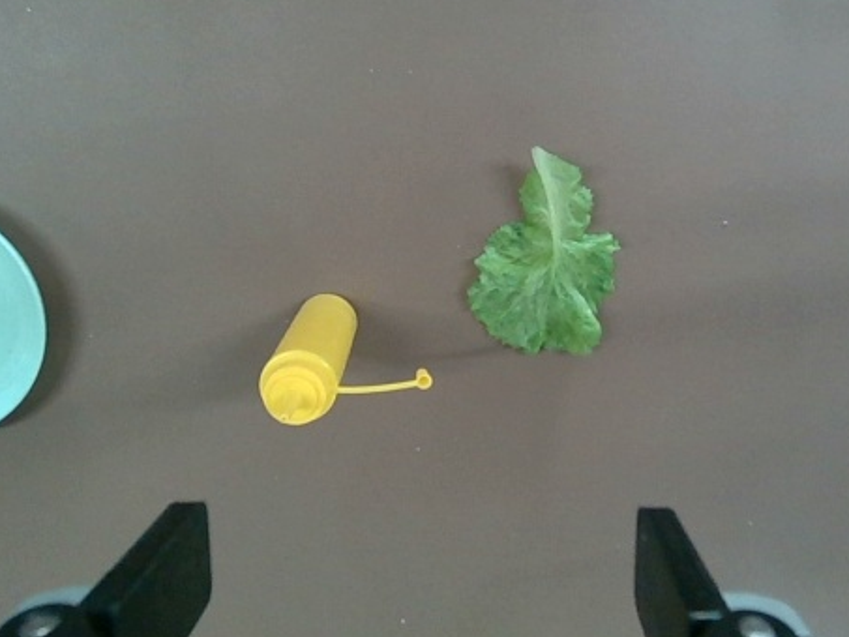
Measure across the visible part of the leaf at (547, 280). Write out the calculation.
True size ≈ 13.6 cm
Edge pixels: (513, 346), (592, 194)
Size in pixels = √((592 - 513)² + (346 - 194)²) = 171 px
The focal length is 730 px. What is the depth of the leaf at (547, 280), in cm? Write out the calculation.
Distance from the camera = focal length · true size / size in pixels = 730 · 13.6 / 171 = 58.1 cm
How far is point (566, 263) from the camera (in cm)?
56.7
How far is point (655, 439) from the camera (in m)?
0.629
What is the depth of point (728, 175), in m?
0.580
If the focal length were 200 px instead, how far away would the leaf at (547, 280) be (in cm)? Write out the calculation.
Distance from the camera = focal length · true size / size in pixels = 200 · 13.6 / 171 = 15.9 cm
